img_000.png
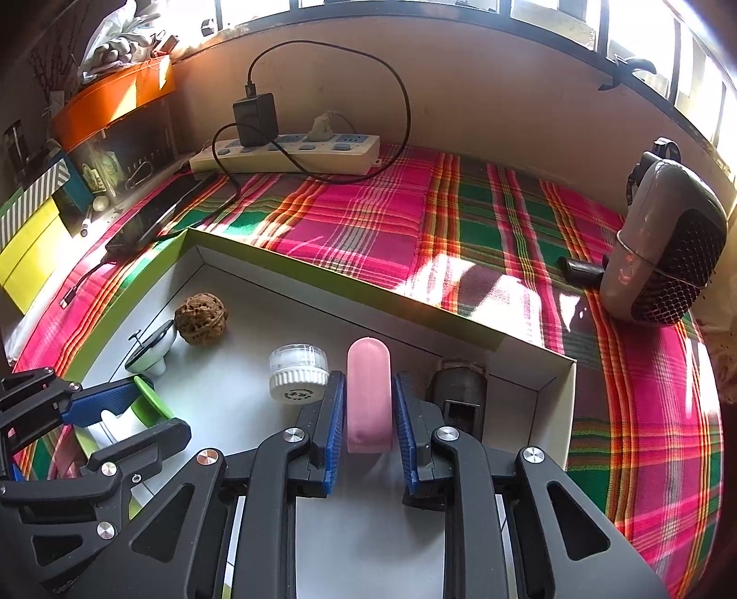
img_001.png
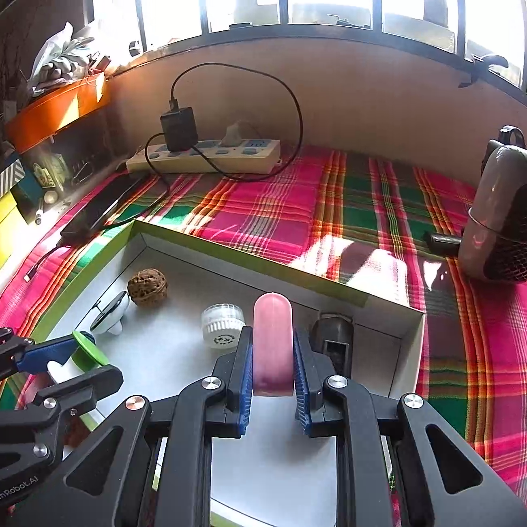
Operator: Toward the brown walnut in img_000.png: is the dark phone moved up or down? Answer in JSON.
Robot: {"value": "down"}
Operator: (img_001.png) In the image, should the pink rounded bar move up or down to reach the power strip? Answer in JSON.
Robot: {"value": "up"}
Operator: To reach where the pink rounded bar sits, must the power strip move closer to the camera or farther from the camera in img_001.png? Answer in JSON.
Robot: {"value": "closer"}
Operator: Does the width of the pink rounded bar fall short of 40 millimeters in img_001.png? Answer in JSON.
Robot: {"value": true}
